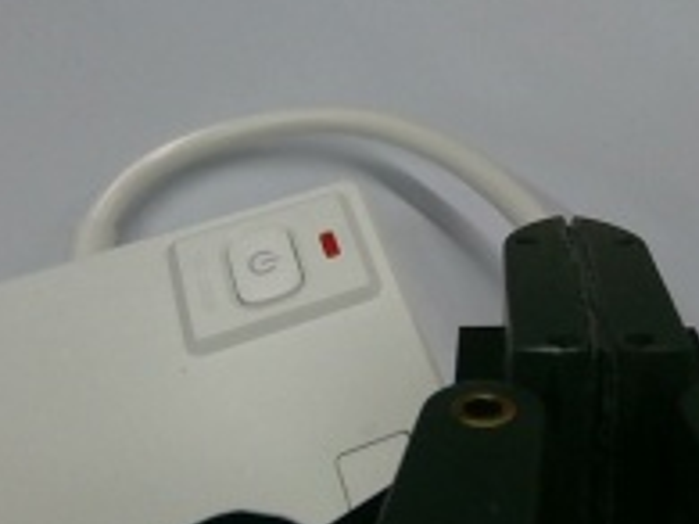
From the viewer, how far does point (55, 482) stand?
0.146 metres

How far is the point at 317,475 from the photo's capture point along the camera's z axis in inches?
5.43

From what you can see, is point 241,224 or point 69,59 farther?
point 69,59

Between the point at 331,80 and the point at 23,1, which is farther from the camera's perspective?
the point at 23,1

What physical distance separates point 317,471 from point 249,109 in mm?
123

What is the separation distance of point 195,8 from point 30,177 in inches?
3.02

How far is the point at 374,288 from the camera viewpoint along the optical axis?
15.7 cm

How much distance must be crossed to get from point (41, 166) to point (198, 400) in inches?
4.19

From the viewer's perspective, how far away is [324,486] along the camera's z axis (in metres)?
0.137

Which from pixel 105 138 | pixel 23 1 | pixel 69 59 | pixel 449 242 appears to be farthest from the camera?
pixel 23 1

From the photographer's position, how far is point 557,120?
0.697ft

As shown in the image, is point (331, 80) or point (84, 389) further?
point (331, 80)

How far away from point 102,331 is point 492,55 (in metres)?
0.136

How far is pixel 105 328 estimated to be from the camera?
6.40 inches

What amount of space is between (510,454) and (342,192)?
11.6cm

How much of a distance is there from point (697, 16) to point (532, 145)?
80 millimetres

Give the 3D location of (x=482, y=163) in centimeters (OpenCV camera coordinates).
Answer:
(3.0, -2.2, 17.3)

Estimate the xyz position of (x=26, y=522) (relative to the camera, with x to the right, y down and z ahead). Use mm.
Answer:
(-52, 43, 143)

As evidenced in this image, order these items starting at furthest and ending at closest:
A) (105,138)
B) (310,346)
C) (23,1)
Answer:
(23,1) → (105,138) → (310,346)

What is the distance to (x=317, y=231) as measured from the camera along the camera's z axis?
167 mm

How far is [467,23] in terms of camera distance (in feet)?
0.789

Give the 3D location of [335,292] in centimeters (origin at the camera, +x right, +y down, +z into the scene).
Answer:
(-0.2, 0.6, 15.7)

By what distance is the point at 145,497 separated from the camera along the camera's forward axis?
0.141m
